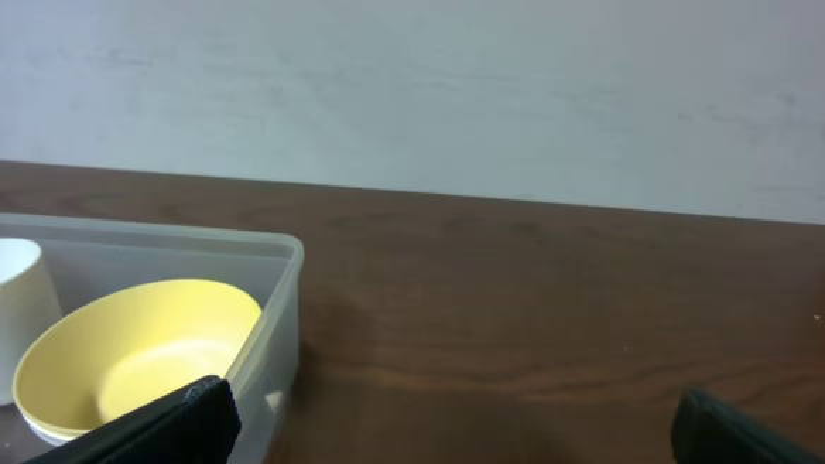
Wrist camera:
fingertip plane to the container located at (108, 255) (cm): 19
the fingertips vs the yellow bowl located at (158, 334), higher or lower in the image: lower
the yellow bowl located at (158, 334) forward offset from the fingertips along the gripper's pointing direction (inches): 7
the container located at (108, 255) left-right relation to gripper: left
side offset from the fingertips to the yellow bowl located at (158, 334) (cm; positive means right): -18
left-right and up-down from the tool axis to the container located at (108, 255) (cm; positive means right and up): (-22, -5)
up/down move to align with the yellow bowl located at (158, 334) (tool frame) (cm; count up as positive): -10
